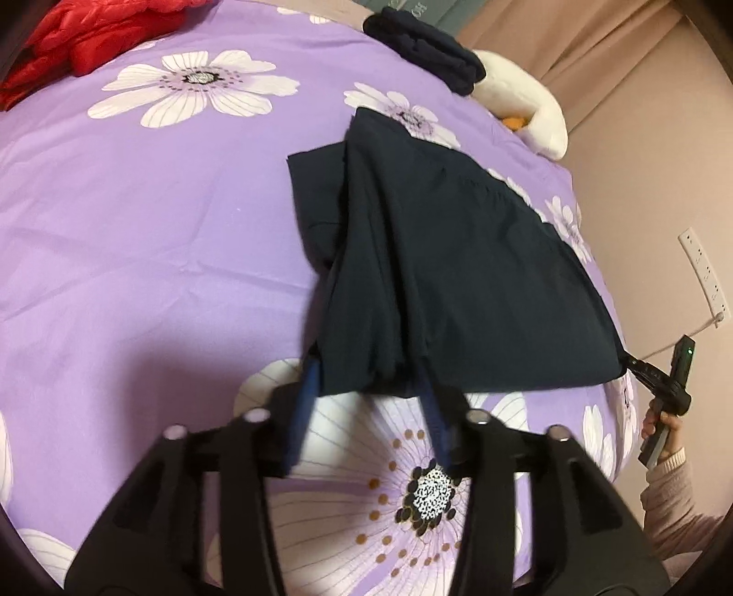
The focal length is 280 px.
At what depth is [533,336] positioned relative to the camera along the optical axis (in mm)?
212

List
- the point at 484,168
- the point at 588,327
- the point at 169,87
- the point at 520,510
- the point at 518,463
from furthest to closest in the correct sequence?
1. the point at 484,168
2. the point at 588,327
3. the point at 169,87
4. the point at 520,510
5. the point at 518,463

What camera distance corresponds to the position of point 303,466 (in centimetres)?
11.5

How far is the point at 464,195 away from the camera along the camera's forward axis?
28.9cm

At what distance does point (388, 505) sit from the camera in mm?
122

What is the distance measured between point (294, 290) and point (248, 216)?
0.203 feet

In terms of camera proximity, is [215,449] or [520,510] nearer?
[215,449]

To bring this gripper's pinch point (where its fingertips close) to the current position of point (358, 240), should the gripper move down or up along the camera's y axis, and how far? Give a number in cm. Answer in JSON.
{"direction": "up", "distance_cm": 6.5}

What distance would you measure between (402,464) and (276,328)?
0.342 ft

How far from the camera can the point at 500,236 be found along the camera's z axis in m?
0.271

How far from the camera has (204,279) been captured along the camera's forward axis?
13.6 centimetres

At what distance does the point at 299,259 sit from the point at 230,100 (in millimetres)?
222

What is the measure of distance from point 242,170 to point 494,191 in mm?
306

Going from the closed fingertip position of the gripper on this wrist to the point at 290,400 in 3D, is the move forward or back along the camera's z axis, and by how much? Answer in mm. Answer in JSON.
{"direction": "back", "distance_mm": 46}

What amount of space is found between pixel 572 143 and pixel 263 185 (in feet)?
5.952

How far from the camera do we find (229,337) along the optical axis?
0.422 ft

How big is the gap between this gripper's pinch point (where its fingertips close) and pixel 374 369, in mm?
10

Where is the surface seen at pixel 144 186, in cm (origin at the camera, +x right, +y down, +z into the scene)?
(-15.2, -7.2, 13.9)

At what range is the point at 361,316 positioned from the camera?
0.144m

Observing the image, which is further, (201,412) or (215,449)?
(201,412)

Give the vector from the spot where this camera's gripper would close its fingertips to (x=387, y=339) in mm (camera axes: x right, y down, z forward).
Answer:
(10, -11, 11)

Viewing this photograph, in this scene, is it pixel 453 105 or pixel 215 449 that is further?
pixel 453 105

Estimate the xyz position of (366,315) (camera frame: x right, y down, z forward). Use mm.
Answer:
(0, 12, 145)

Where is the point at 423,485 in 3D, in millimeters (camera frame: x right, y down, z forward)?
(34, 115, 137)

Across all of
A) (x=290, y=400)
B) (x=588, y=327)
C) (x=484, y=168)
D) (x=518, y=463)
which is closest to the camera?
(x=518, y=463)

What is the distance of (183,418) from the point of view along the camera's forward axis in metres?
0.098

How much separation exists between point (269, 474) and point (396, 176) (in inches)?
9.09
